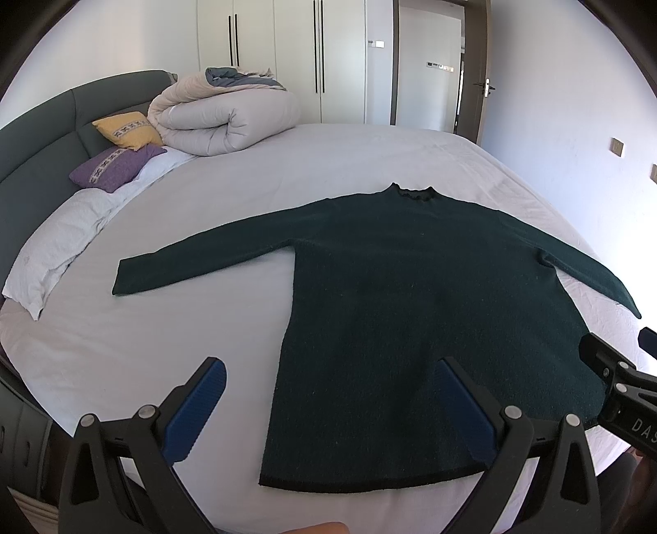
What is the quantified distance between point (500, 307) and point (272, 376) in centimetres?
32.0

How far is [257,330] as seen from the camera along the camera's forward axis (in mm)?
307

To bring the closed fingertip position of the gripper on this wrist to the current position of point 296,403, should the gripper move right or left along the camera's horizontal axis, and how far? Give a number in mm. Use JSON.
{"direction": "left", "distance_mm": 31}

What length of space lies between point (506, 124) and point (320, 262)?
7.555 ft

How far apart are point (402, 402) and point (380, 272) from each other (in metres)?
0.194

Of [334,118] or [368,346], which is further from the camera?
[334,118]

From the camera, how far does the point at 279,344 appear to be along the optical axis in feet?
0.961

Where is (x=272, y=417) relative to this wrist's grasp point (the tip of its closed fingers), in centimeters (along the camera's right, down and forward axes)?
(-5.4, 9.9, 8.5)

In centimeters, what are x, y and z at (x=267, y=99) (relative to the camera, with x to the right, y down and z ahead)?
(-32.8, -97.9, 106.6)

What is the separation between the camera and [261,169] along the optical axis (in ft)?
2.472

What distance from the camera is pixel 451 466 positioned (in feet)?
0.534

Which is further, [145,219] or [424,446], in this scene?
[145,219]

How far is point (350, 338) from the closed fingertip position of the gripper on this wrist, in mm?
160

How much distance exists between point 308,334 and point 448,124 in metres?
3.962

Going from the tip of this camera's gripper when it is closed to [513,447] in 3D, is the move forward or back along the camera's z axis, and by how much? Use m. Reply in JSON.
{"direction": "back", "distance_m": 0.084}

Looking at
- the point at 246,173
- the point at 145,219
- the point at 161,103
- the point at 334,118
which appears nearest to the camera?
the point at 145,219

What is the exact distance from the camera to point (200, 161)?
0.966 metres

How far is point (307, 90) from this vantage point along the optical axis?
2.226 m

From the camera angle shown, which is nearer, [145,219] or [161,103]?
[145,219]

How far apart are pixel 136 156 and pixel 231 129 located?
540 mm

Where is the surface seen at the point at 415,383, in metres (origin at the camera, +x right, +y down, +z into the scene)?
(0.089, 0.104, 0.231)

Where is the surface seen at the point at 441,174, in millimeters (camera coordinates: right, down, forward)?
(355, -335, 680)

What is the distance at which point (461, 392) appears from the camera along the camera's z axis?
0.259ft

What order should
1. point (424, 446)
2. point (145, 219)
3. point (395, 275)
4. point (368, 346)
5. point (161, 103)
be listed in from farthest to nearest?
point (161, 103)
point (145, 219)
point (395, 275)
point (368, 346)
point (424, 446)

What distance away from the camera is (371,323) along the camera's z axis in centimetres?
30.0

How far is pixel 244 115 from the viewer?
3.122 feet

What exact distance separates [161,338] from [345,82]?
294.0 centimetres
